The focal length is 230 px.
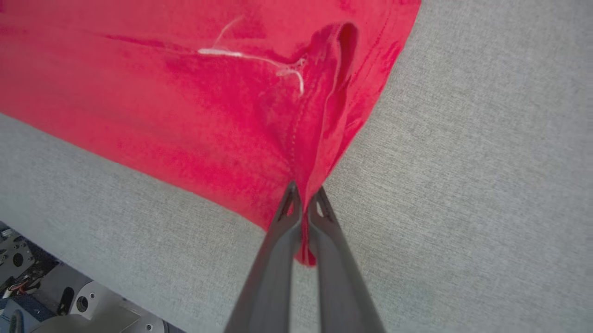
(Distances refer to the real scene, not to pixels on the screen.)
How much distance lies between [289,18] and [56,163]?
0.194 m

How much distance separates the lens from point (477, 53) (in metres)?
0.136

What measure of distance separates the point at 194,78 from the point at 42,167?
0.467 feet

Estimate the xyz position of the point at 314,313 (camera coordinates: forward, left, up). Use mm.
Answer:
(142, -13, -94)

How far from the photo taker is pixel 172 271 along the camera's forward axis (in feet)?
0.506

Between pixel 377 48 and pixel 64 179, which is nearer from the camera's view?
pixel 377 48

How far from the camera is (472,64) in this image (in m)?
0.136

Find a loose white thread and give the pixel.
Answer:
(259, 57)

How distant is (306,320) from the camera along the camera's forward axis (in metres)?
0.143

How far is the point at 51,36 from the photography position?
143 millimetres

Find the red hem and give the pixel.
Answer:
(306, 195)

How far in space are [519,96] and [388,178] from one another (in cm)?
9.5

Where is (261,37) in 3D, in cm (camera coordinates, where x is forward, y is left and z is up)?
(13.3, 2.0, 7.5)

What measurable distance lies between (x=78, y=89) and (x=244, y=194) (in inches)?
4.93

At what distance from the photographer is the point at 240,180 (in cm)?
13.5

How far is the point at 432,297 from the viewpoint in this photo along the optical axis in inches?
5.29

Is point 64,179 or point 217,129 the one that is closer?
point 217,129

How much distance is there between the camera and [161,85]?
13.7 centimetres
